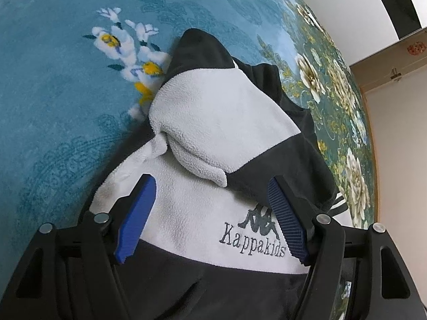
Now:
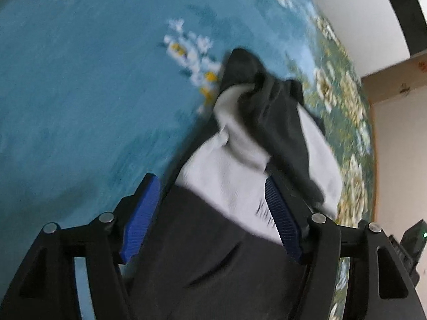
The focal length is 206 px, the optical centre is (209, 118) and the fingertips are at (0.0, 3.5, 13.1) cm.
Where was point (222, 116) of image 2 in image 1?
[159, 115]
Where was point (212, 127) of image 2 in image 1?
[144, 132]
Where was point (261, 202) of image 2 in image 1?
[229, 224]
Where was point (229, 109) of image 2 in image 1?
[170, 105]
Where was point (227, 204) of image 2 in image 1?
[171, 235]
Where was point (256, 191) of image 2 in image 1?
[215, 213]
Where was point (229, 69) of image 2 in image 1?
[176, 56]
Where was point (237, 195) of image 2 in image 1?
[186, 222]
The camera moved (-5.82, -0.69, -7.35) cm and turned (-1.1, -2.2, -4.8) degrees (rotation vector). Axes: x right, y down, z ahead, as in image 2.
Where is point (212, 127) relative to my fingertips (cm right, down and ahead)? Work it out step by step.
In image 1: (144, 132)
Lens distortion: small
Without the rotation = (144, 132) rotated by (1.1, 2.2, 4.8) degrees = (152, 123)
Disparity in x = 152 − 212 = -60 px
Pixels from centre = 152 − 209 = -57 px
Depth = (focal length × move right − pixels from centre × move ahead) ÷ disparity = (206 × (-5.82) − (-57) × (-7.35)) ÷ (-60) = (-1198.92 − 418.95) ÷ (-60) = -1617.87 ÷ (-60) = 27.0 cm
Right of the camera ≈ 0.3 cm
Down from the camera ≈ 1.3 cm
Offset = (right, down, depth) − fingertips = (0.3, 1.3, 27.0) − (0.0, 3.5, 13.1) = (0.3, -2.2, 13.9) cm
Would the fingertips close on that exact spot? no
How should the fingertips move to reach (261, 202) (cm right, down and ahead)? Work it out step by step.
In image 1: (229, 224)
Lens distortion: too large to triangulate
Depth by eye ≈ 27.8 cm
Right of the camera ≈ 7.6 cm
Down from the camera ≈ 12.4 cm
Offset = (right, down, depth) − fingertips = (7.6, 12.4, 27.8) − (0.0, 3.5, 13.1) = (7.6, 8.9, 14.7) cm
Would the fingertips close on that exact spot? no
